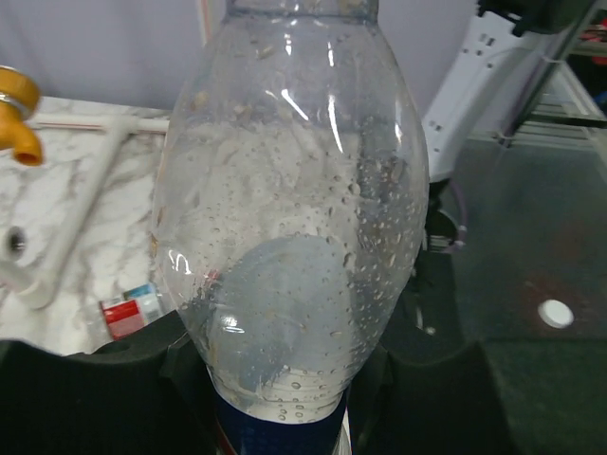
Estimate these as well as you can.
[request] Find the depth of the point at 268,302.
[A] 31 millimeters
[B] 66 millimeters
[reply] [B] 66 millimeters
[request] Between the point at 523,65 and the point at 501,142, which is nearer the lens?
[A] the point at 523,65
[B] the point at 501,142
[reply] [A] the point at 523,65
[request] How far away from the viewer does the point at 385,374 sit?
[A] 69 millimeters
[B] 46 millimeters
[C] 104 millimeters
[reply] [A] 69 millimeters
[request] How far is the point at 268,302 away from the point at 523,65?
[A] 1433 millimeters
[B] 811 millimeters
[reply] [B] 811 millimeters
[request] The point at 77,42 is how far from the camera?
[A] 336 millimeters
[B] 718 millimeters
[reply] [B] 718 millimeters
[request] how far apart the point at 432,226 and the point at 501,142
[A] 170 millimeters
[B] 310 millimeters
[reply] [B] 310 millimeters
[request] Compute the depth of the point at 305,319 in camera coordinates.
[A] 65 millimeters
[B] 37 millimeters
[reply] [A] 65 millimeters
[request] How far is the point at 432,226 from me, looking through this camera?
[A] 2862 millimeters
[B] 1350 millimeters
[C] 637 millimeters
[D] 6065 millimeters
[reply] [C] 637 millimeters
